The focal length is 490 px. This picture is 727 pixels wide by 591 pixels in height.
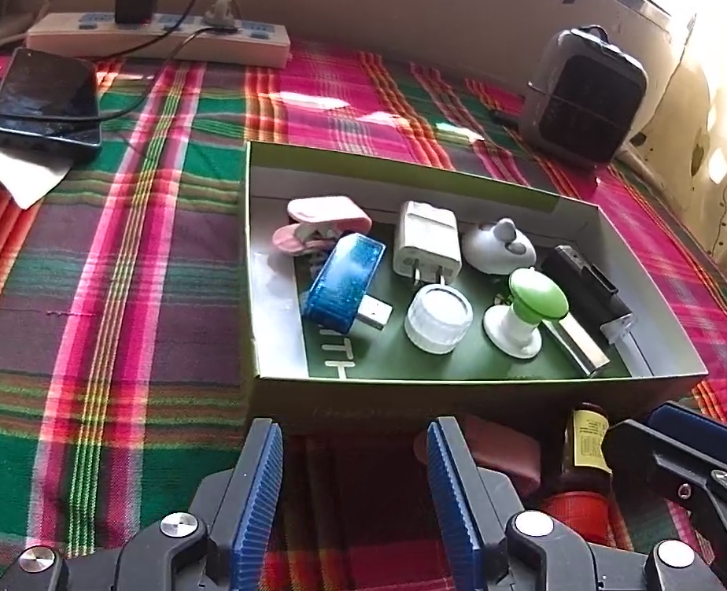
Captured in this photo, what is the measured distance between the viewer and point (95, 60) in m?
0.346

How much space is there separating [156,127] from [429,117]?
25.1 centimetres

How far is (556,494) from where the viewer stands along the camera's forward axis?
16.0 cm

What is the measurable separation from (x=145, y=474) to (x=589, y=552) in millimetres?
136

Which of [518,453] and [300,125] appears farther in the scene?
[300,125]

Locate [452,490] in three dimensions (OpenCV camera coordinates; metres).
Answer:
(0.018, 0.039, 0.090)

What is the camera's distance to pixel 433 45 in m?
0.568

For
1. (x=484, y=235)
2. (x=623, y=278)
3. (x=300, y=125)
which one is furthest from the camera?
(x=300, y=125)

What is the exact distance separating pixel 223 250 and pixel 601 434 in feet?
0.617

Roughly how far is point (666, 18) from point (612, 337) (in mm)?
630

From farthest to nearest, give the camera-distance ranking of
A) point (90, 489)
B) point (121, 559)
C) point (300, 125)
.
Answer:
point (300, 125), point (90, 489), point (121, 559)

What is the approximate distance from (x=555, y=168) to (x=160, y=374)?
0.408 meters

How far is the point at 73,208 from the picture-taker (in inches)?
8.54

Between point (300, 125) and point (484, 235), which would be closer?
point (484, 235)

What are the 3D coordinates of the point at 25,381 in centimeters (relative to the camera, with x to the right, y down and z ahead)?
(-12.7, 3.2, 14.8)

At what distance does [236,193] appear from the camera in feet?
0.855

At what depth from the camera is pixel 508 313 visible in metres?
0.235

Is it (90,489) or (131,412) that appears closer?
(90,489)

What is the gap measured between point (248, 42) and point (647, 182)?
50.9 centimetres

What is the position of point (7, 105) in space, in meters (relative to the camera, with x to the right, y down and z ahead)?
(-0.212, -0.116, 0.217)

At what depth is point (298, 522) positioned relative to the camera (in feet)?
0.486

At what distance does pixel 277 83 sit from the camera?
389mm

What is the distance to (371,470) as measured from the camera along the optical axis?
170 mm
